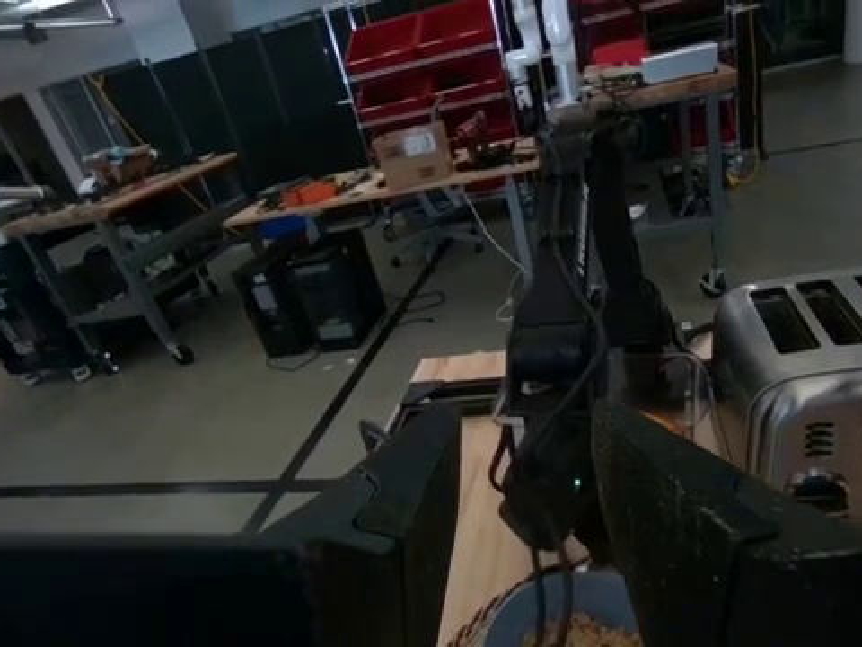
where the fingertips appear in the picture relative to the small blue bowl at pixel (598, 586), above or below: above
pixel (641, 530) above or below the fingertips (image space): below
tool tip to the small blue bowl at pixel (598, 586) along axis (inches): 11.7
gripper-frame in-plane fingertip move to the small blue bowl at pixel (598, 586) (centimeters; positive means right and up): +8.7, -32.4
